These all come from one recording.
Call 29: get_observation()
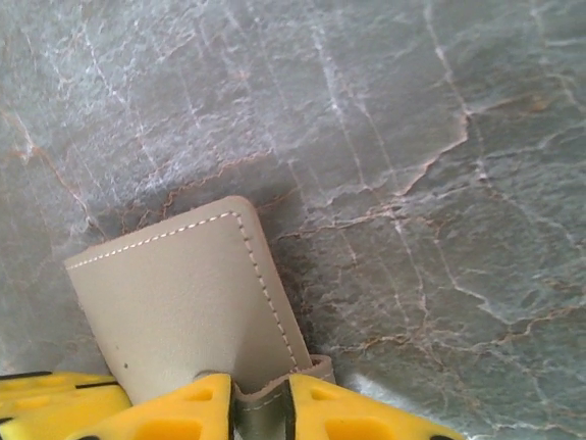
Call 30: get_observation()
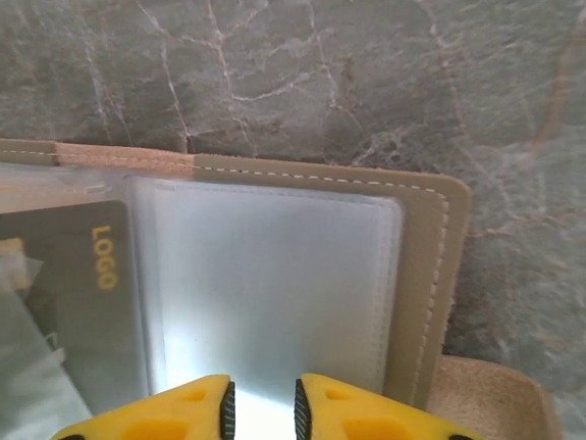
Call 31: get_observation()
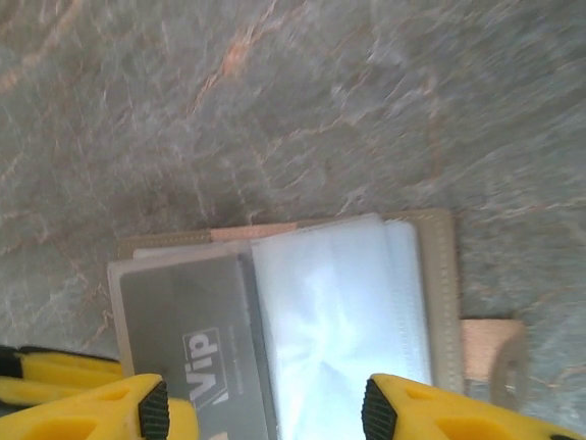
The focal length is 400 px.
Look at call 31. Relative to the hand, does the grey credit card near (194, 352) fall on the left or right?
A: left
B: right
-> A
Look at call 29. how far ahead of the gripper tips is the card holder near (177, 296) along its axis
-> 1.6 cm.
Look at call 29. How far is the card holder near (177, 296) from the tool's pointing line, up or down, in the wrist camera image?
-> 1.6 cm up.
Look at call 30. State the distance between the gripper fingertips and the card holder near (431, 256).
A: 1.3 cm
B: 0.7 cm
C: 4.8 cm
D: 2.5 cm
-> C
